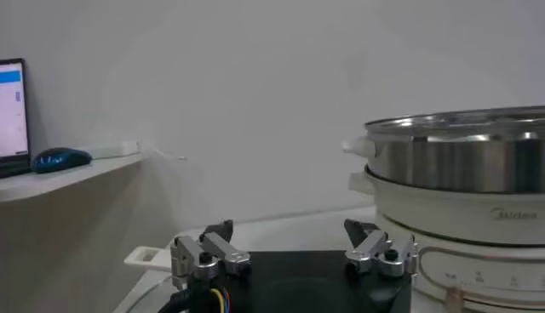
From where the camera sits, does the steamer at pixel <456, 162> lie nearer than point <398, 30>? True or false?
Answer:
True
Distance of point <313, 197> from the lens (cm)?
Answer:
Point <313, 197> sits about 69.8 cm away.
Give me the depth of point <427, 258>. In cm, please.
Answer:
The depth is 33.6 cm.
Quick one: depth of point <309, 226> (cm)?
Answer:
Depth: 63.8 cm.
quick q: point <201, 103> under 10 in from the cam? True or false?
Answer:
False
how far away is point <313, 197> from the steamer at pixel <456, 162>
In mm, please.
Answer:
About 424 mm, straight-line.
